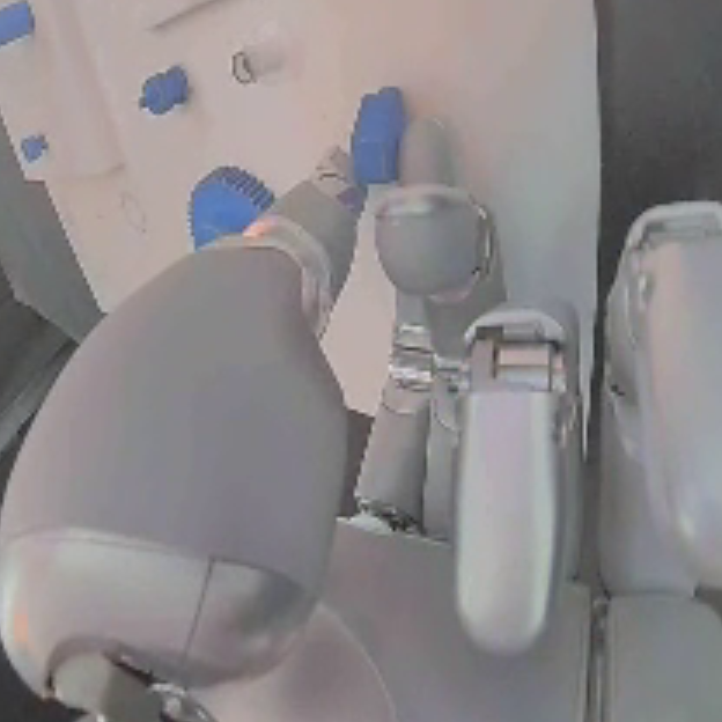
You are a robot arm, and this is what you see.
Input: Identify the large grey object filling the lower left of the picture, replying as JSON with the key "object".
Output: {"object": "robot thumb"}
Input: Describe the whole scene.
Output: A grey robotic hand reaches over a pale work surface, with its fingertips at a blue piece. More blue parts lie on the surface, including one with a toothed edge like a gear. The area beyond the surface is dark grey.
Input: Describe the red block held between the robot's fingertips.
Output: The piece at the robot's fingertips is blue, not red.
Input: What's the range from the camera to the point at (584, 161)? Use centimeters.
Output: approximately 11.6 cm
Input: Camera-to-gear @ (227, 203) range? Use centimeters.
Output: approximately 17.7 cm
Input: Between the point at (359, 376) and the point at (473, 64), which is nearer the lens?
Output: the point at (473, 64)
